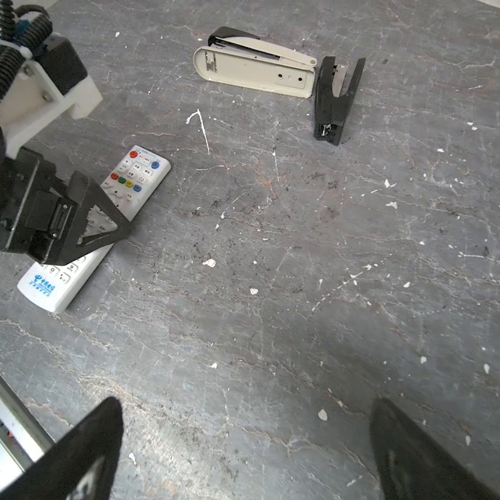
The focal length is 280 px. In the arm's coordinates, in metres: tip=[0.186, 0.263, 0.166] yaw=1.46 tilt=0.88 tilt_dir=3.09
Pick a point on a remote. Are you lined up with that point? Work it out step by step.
Remote: at (50, 285)
Where the gripper would land if it went straight down: (256, 392)
Error right in the image ≈ -0.195 m
Error up in the image ≈ 0.088 m
Image right, in the arm's axes = (cos(yaw), sin(yaw)) = (cos(1.46), sin(1.46)) = (0.111, 0.994)
Image up, in the arm's axes = (-sin(yaw), cos(yaw)) = (-0.994, 0.111)
Move = error right × image right + error up × image up = -0.195 × (0.111, 0.994) + 0.088 × (-0.994, 0.111) = (-0.109, -0.184) m
Goal = tip + move = (0.186, 0.263) + (-0.109, -0.184) = (0.077, 0.079) m
Length of the move = √((-0.109)² + (-0.184)²) = 0.214 m
Lined up (within 0.02 m)? 0.214 ≥ 0.02, so no
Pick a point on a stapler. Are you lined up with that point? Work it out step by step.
Stapler: at (244, 61)
Where the gripper would land if it went straight down: (256, 392)
Error right in the image ≈ -0.009 m
Error up in the image ≈ 0.349 m
Image right, in the arm's axes = (cos(yaw), sin(yaw)) = (cos(1.46), sin(1.46)) = (0.111, 0.994)
Image up, in the arm's axes = (-sin(yaw), cos(yaw)) = (-0.994, 0.111)
Move = error right × image right + error up × image up = -0.009 × (0.111, 0.994) + 0.349 × (-0.994, 0.111) = (-0.348, 0.030) m
Goal = tip + move = (0.186, 0.263) + (-0.348, 0.030) = (-0.162, 0.293) m
Length of the move = √((-0.348)² + 0.030²) = 0.349 m
Lined up (within 0.02 m)? 0.349 ≥ 0.02, so no
